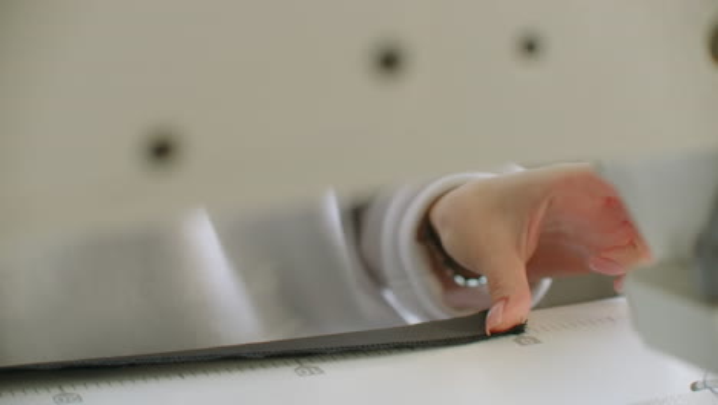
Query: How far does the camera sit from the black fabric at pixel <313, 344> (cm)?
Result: 73.3 cm
